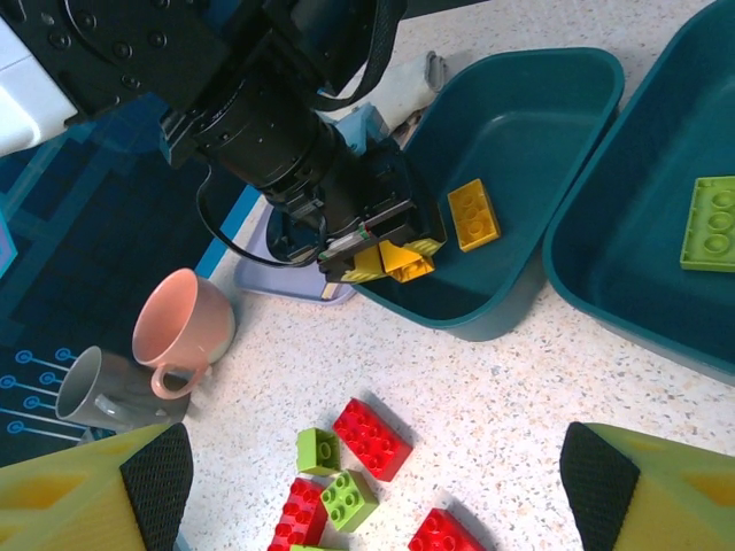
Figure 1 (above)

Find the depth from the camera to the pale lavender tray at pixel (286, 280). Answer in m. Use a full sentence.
The pale lavender tray at pixel (286, 280) is at a depth of 0.53 meters.
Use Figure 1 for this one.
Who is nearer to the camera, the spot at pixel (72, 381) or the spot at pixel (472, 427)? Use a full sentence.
In the comparison between the spot at pixel (72, 381) and the spot at pixel (472, 427), the closer to the camera is the spot at pixel (472, 427).
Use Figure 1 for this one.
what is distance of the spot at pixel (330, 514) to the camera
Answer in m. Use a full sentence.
The estimated depth of the spot at pixel (330, 514) from the camera is 0.33 meters.
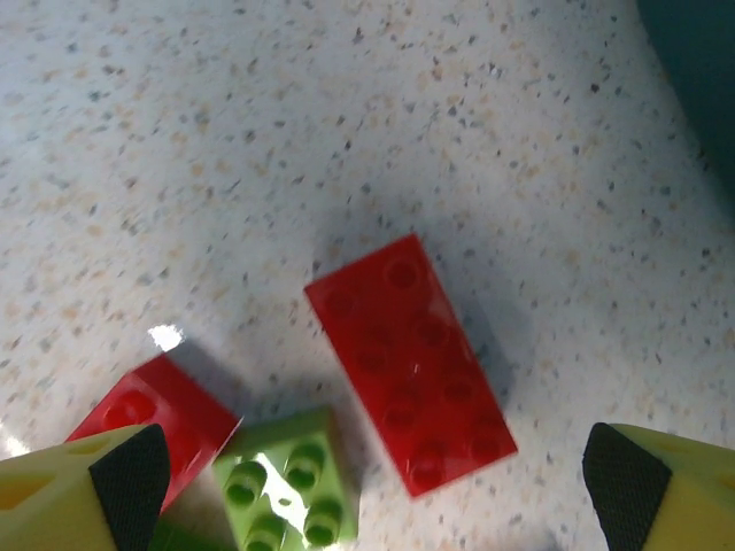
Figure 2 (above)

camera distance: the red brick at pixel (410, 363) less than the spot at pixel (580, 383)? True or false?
True
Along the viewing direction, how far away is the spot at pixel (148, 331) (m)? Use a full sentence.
Measured from the camera, the spot at pixel (148, 331) is 0.13 meters away.
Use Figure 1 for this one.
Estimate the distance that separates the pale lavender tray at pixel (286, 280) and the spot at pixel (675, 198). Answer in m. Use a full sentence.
Between the pale lavender tray at pixel (286, 280) and the spot at pixel (675, 198), the distance is 0.38 meters.
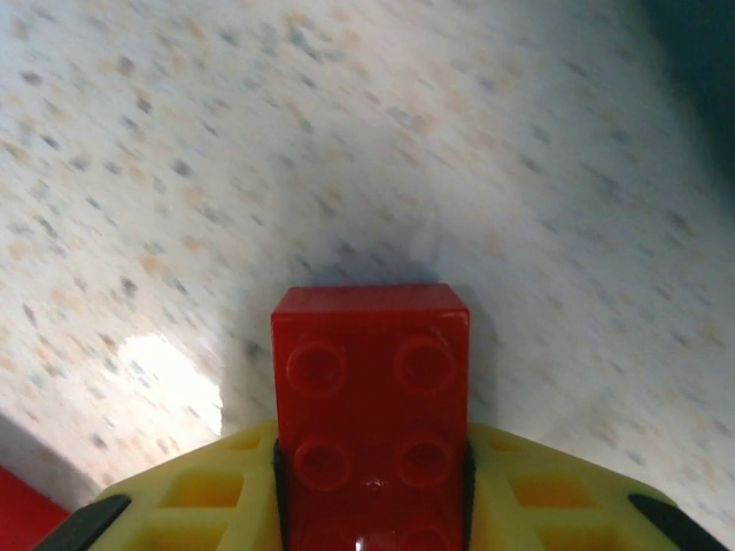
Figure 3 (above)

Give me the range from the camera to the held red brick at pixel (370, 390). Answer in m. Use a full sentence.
Looking through the camera, the held red brick at pixel (370, 390) is about 0.07 meters away.
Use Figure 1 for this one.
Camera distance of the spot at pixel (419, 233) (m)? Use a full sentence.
The distance from the camera to the spot at pixel (419, 233) is 0.29 meters.
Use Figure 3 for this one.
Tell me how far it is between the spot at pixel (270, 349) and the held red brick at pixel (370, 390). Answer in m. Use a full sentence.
Taking depth into account, the spot at pixel (270, 349) and the held red brick at pixel (370, 390) are 0.03 meters apart.
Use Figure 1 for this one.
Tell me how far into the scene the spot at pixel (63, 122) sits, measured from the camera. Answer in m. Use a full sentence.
Measured from the camera, the spot at pixel (63, 122) is 0.18 meters away.
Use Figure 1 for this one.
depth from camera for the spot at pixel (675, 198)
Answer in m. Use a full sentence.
The spot at pixel (675, 198) lies at roughly 0.31 meters from the camera.
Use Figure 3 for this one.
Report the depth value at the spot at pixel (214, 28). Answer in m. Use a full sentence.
The distance from the camera to the spot at pixel (214, 28) is 0.08 meters.
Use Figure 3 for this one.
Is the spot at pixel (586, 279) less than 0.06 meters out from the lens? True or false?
False
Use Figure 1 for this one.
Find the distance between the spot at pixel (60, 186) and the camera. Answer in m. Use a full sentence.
Looking through the camera, the spot at pixel (60, 186) is about 0.57 meters away.
